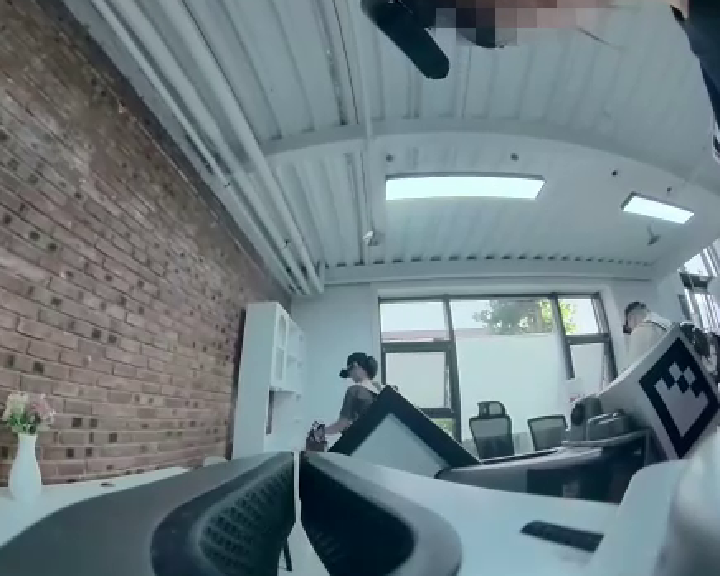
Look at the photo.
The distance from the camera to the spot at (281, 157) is 6 feet.
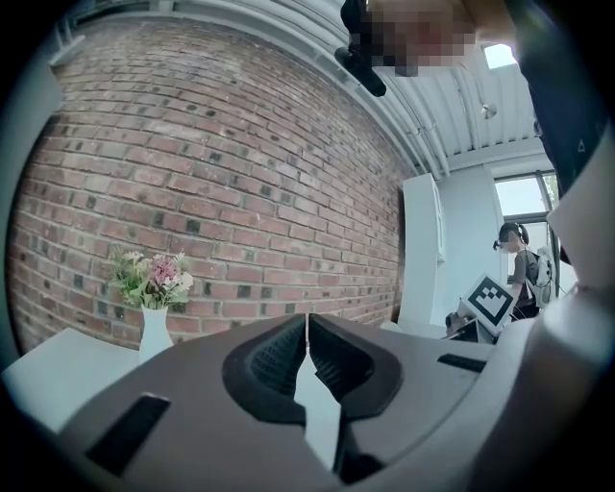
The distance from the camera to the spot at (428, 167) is 5 feet.
